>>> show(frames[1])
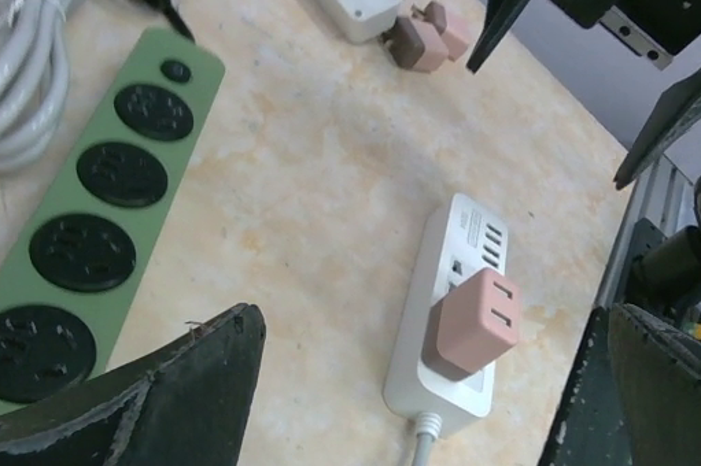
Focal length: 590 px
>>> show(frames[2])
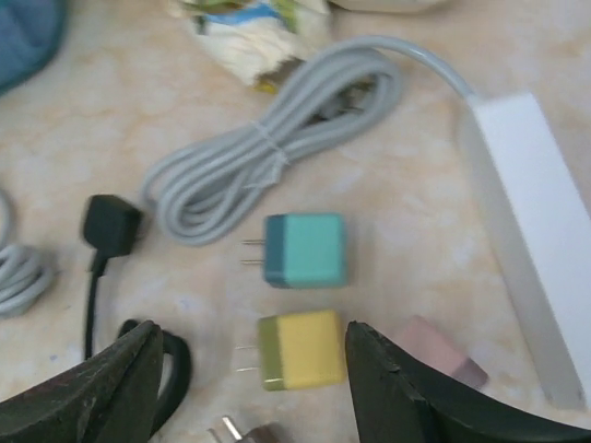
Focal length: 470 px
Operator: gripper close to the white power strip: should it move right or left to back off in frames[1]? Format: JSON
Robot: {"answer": "left"}
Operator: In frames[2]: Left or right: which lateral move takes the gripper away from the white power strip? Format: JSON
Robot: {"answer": "left"}
